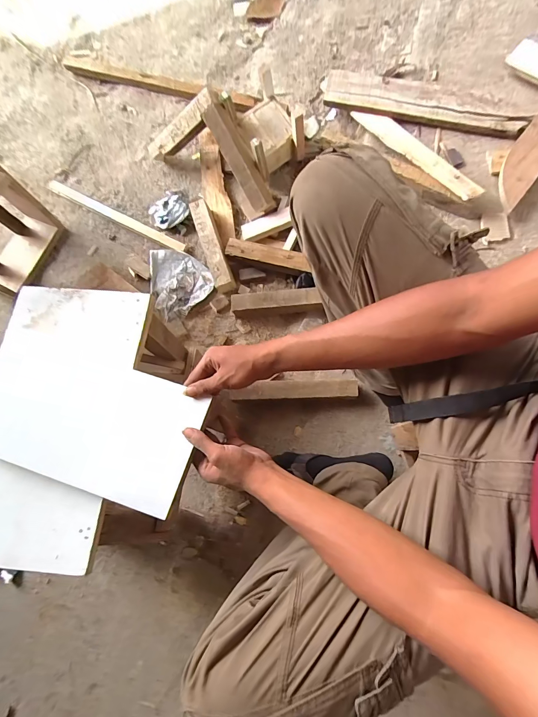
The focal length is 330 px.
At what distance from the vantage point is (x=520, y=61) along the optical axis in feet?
3.019

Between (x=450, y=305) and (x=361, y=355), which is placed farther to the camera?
(x=361, y=355)

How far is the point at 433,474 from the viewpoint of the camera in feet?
1.191

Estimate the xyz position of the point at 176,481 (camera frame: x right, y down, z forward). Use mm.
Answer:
(-125, 175, 452)

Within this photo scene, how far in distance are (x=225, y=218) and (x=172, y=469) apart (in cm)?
70.3

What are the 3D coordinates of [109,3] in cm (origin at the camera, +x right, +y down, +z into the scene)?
(-52.9, -119.7, 131.8)

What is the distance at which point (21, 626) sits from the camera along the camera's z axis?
26.24 inches

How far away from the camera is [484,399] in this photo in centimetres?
34.0

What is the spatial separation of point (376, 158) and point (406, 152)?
0.610m

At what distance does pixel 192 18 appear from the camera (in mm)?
1148

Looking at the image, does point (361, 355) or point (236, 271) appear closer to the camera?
point (361, 355)

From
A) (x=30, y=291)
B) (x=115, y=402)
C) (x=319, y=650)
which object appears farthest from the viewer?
(x=30, y=291)

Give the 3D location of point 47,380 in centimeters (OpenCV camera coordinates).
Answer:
(-34.2, 4.2, 55.1)

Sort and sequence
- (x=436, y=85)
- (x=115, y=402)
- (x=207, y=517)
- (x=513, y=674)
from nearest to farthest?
(x=513, y=674) → (x=115, y=402) → (x=207, y=517) → (x=436, y=85)

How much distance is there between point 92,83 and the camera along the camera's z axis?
3.659ft

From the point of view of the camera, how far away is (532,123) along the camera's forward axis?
34.16 inches

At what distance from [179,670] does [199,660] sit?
43.4 centimetres

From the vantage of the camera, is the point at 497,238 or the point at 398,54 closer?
the point at 497,238

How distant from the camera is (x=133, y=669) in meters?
0.609

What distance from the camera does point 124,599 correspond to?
651mm

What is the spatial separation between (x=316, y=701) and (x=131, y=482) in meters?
0.330

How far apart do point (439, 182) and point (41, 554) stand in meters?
1.073

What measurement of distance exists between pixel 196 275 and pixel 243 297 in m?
0.161
